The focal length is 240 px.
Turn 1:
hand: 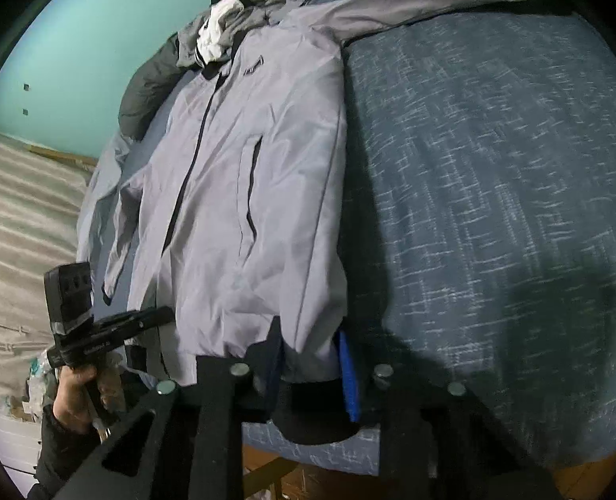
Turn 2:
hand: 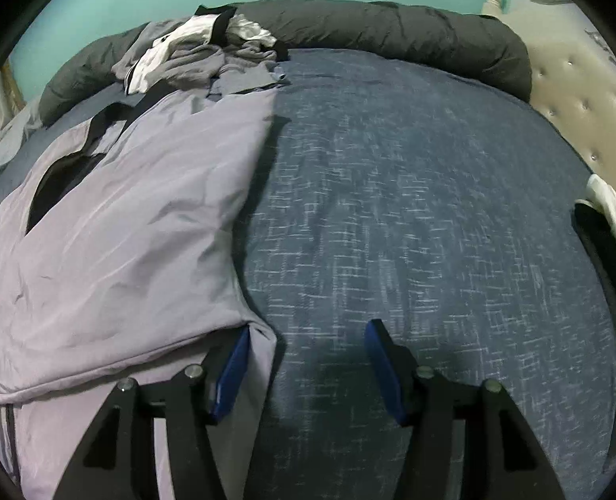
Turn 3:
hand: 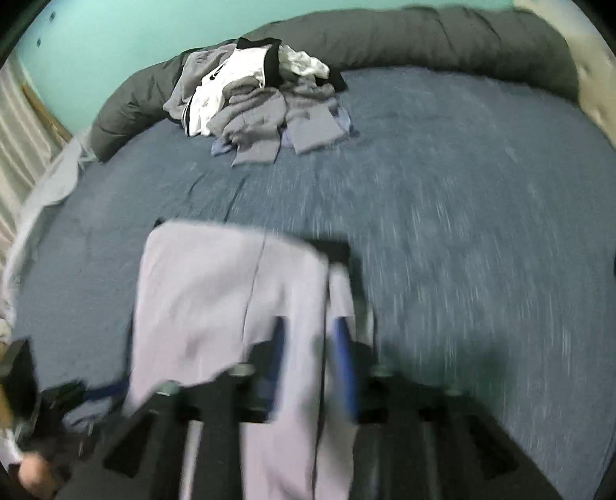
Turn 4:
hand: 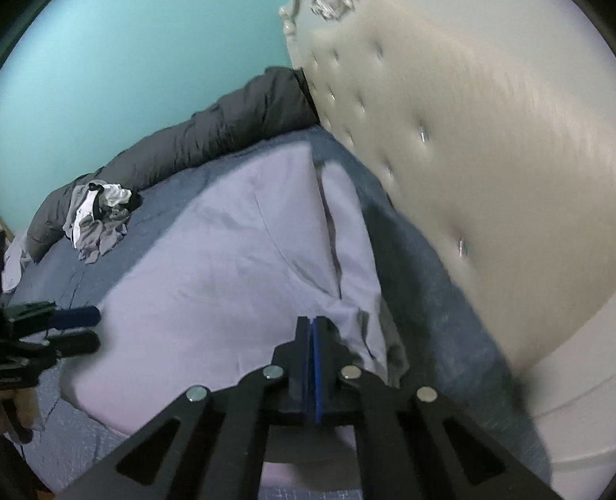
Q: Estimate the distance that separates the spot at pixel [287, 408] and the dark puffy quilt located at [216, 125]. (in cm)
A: Around 88.7 centimeters
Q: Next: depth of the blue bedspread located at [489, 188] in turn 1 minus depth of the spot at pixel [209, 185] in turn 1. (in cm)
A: Around -14.5 centimeters
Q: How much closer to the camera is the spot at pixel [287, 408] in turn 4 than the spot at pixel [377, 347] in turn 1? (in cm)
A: 5.5 centimeters
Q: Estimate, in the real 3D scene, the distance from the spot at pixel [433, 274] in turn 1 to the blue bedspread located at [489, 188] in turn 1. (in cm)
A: Around 5.6 centimeters
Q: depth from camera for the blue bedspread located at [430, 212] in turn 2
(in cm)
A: Around 16.8 centimeters
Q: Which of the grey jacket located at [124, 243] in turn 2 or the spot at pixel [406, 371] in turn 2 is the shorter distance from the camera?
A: The spot at pixel [406, 371] in turn 2
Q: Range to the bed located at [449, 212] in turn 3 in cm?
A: Around 22.9 centimeters
